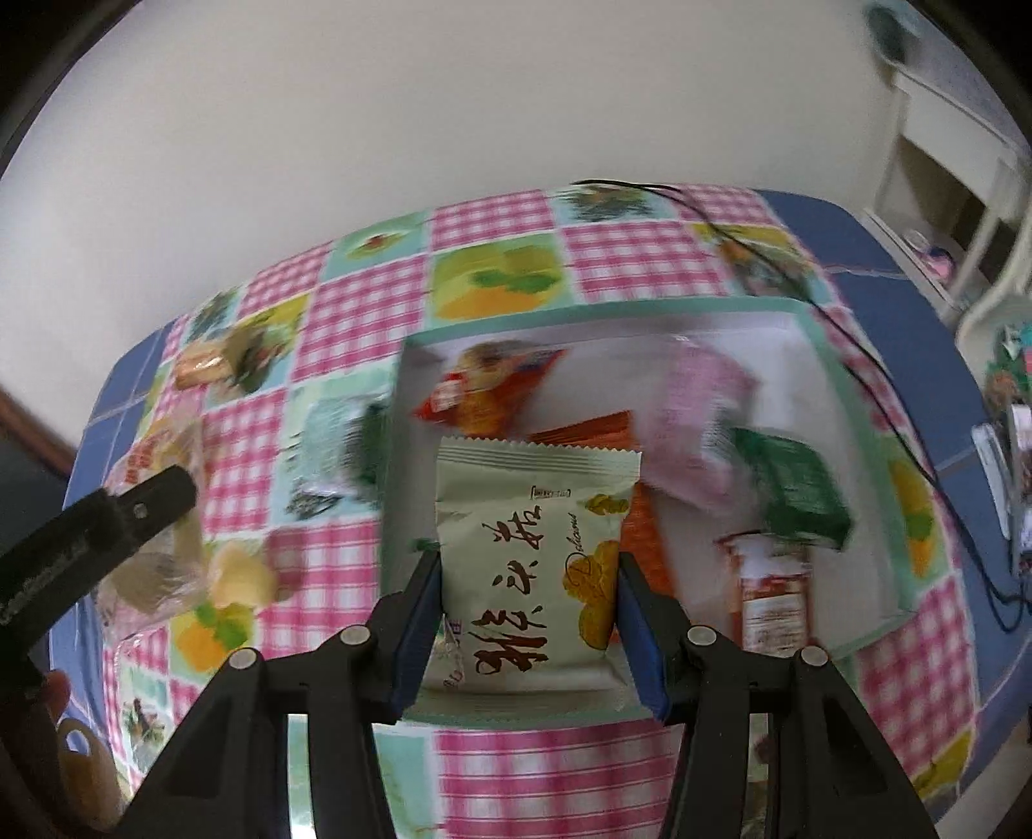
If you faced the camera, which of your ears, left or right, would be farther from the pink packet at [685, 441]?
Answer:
right
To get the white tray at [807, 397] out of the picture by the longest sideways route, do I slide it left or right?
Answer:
left
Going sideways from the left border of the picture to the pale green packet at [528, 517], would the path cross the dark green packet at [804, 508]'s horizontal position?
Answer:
no
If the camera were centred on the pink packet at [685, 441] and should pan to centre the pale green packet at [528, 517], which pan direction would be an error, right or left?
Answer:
right
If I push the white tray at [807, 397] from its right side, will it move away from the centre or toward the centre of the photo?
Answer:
toward the centre
